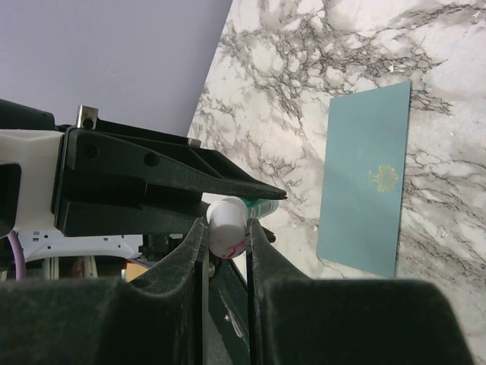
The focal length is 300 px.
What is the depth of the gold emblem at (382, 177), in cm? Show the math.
Actual size: about 2.8 cm
Endpoints: (378, 168), (388, 190)
Apparent size = sqrt((388 - 378)^2 + (190 - 168)^2) = 24 px
Distance from the camera = focal length * actual size / apparent size = 300 * 2.8 / 24 = 35.0 cm
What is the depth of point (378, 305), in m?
0.031
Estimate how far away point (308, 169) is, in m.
0.439
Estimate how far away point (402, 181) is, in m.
0.327
